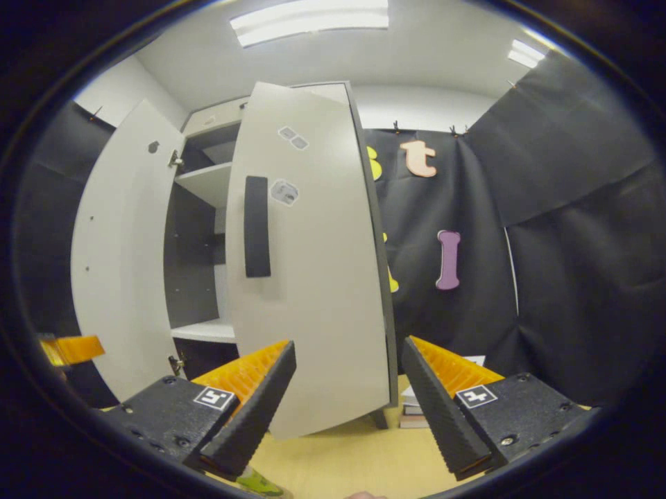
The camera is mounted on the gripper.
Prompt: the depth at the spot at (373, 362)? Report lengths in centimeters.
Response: That's 34.5 cm.

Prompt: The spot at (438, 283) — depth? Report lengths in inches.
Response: It's 34.4 in away.

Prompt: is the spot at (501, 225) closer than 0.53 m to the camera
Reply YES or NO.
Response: NO

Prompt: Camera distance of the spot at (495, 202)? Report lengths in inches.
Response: Around 34.6 in.

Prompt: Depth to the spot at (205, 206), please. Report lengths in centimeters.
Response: Estimated at 64.4 cm.

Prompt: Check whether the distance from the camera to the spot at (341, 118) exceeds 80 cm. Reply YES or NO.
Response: NO

